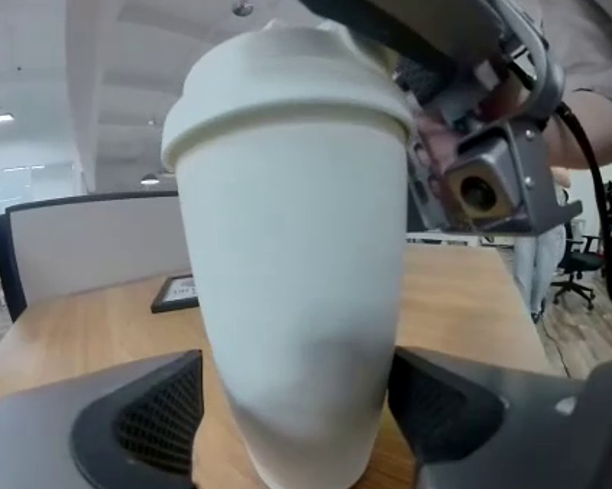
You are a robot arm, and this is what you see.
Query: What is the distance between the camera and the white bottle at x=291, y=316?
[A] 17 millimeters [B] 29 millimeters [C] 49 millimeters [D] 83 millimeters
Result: [C]
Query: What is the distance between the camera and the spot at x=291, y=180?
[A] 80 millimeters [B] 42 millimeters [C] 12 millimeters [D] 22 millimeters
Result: [B]
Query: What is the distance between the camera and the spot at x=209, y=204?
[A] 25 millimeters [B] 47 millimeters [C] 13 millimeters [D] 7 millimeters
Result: [B]
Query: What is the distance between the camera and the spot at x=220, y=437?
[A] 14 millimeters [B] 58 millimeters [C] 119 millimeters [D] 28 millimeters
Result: [C]
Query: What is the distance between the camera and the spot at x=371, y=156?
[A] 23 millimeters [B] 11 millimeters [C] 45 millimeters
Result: [C]
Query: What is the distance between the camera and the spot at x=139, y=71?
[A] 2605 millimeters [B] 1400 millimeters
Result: [A]
